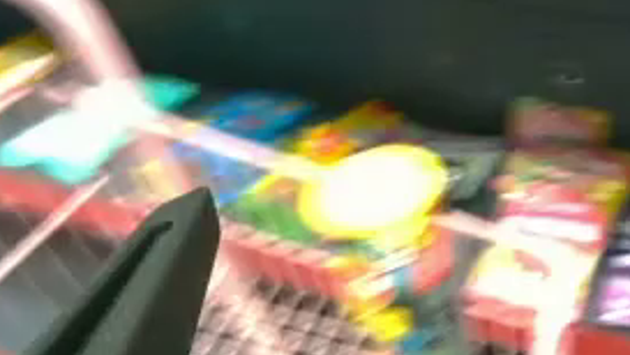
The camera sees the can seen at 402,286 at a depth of 41.8 cm.
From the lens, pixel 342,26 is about 95.7 cm away.
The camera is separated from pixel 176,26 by 108.1 cm.
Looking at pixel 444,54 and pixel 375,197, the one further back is pixel 444,54.
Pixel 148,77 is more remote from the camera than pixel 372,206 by 75.6 cm.
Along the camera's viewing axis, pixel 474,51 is 89.4 cm out.
